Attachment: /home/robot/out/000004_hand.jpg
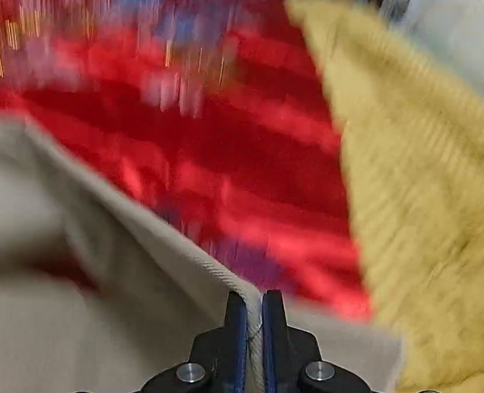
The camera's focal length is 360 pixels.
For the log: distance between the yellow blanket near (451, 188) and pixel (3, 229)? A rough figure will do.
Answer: 63 centimetres
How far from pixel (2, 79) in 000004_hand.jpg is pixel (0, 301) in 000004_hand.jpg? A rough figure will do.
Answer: 37 centimetres
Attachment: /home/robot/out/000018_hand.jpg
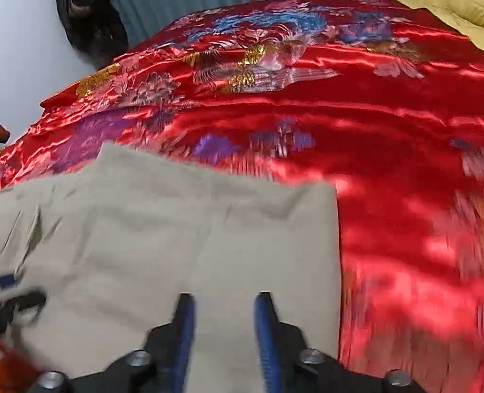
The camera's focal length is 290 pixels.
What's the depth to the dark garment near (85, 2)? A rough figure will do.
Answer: 182 centimetres
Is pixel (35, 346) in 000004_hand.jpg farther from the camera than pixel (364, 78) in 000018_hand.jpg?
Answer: Nope
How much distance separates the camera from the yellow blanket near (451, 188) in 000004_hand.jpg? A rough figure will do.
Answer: 55 centimetres
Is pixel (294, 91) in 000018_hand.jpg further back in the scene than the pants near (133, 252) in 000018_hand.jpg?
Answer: Yep
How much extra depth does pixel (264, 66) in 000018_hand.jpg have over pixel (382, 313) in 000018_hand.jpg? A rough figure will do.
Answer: 34 centimetres
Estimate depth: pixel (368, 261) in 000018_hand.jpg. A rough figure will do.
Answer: 19 centimetres
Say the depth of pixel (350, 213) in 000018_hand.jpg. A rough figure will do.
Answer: 22 centimetres
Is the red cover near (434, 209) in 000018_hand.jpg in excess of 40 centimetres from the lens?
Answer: Nope
